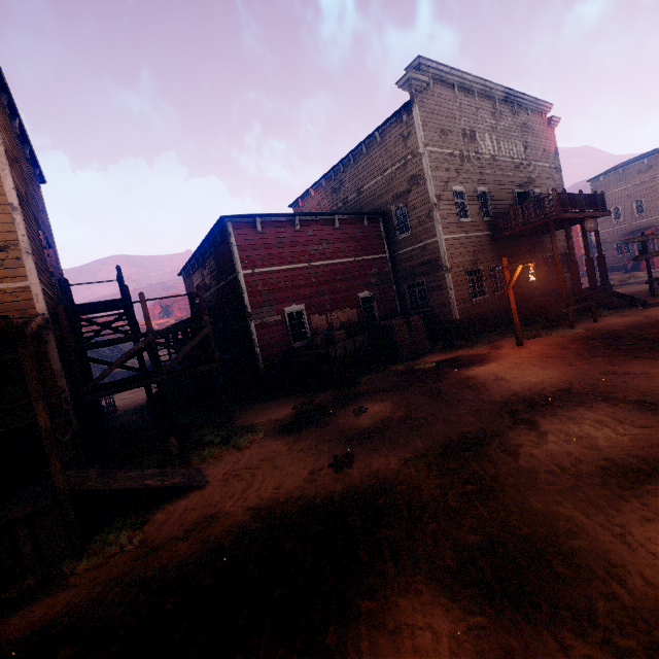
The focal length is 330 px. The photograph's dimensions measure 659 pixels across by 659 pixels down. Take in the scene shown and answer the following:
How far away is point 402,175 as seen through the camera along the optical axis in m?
15.9

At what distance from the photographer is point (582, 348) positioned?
408 inches

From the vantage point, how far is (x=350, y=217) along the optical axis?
15.9 m

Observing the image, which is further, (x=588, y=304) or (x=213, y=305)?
(x=213, y=305)

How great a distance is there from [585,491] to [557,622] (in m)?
1.95

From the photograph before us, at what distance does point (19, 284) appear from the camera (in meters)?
7.78

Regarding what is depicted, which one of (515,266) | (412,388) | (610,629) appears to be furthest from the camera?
(515,266)

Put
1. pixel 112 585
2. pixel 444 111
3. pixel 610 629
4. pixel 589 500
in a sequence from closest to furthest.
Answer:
pixel 610 629, pixel 589 500, pixel 112 585, pixel 444 111

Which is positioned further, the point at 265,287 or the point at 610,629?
the point at 265,287

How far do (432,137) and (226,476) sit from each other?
1603cm

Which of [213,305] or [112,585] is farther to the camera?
[213,305]

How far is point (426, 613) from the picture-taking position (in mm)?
2977

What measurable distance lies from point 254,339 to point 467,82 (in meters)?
16.6

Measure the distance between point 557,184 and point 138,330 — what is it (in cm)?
2589

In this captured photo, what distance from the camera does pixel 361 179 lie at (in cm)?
1817

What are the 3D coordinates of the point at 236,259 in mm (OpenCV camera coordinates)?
(-3582, -2671, 12664)

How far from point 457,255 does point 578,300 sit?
6.10 metres

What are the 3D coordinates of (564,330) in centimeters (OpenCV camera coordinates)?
(924, 2, 1294)

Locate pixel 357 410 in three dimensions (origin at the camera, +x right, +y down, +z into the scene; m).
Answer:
(0.78, 2.23, 9.10)

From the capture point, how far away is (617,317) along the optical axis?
13781 millimetres

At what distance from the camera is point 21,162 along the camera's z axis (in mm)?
10289

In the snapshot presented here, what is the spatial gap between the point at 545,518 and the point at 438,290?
12788 millimetres

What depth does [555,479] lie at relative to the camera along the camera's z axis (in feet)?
14.4
